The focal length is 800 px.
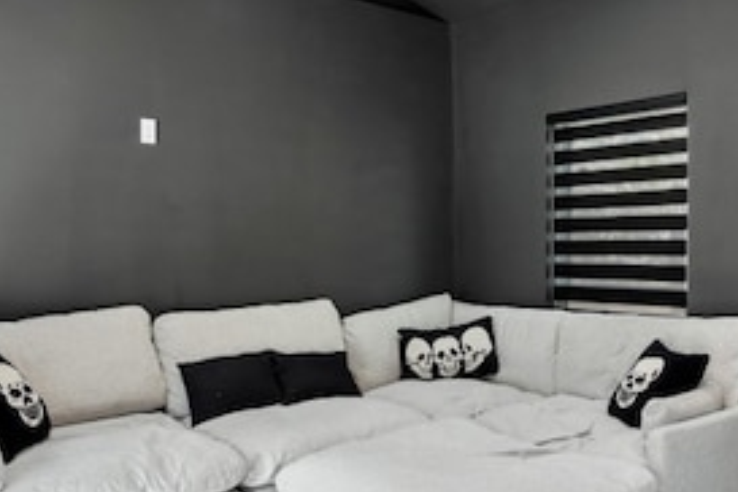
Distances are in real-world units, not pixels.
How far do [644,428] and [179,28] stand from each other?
2794 millimetres

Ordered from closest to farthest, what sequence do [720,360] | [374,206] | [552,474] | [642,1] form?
[552,474]
[720,360]
[642,1]
[374,206]

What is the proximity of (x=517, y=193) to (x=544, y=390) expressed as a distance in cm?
122

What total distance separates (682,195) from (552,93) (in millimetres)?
948

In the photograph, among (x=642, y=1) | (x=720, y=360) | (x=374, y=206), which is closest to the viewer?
(x=720, y=360)

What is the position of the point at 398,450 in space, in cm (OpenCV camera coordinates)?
(11, 74, 287)

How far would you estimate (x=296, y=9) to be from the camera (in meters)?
4.33

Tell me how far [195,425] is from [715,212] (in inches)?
99.2

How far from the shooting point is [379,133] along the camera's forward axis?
467 cm

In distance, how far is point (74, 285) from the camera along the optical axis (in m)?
3.61

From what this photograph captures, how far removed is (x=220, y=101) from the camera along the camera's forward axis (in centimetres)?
406

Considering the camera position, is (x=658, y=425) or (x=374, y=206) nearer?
(x=658, y=425)

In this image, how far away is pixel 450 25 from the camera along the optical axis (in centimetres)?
499

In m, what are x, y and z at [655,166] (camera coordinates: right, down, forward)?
(1.44, -0.40, 3.92)

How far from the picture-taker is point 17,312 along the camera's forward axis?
346 centimetres

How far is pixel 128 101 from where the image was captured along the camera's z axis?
3.77 meters

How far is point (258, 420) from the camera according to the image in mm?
3295

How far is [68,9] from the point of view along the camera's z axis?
11.8 feet

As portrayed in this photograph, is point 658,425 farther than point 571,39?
No

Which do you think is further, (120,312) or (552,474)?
(120,312)

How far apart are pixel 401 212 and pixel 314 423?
5.93ft

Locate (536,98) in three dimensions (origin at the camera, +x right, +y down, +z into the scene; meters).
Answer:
(0.95, -0.83, 4.44)

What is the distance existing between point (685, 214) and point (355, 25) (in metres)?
2.10
